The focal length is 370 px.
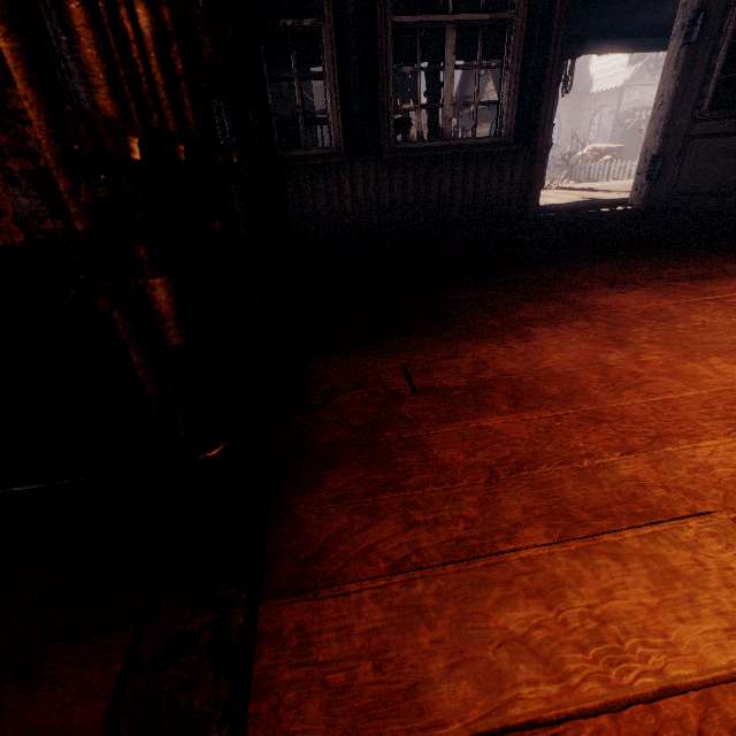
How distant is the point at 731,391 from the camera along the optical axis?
4.34 ft

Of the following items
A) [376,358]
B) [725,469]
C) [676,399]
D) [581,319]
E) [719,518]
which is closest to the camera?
[719,518]

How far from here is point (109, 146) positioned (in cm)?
44

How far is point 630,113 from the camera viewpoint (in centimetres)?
2511

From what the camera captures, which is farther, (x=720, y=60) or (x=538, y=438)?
(x=720, y=60)

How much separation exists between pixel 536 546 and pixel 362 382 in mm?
871

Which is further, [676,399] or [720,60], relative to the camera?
[720,60]

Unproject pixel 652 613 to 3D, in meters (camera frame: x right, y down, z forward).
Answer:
(0.54, 0.46, 0.69)

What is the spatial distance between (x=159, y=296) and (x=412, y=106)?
4675 millimetres

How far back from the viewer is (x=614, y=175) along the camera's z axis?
701 inches

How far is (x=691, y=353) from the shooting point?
5.16ft

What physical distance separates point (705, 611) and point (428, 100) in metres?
8.72

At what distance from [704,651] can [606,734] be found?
0.77ft

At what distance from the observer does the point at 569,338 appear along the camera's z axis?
1.76 metres

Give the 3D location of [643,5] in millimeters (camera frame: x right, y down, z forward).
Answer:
(4801, -6324, 6414)

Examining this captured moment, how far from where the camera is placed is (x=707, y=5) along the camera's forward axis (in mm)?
3959

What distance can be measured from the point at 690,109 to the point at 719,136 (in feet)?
1.56

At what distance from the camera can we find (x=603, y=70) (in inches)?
1013

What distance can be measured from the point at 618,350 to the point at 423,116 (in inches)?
3153

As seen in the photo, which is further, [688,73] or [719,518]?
[688,73]

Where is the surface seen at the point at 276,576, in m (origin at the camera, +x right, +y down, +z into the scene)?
(-0.21, 0.47, 0.83)

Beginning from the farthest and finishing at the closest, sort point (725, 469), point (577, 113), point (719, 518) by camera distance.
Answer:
point (577, 113) > point (725, 469) > point (719, 518)

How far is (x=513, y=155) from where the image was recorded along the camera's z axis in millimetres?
4469
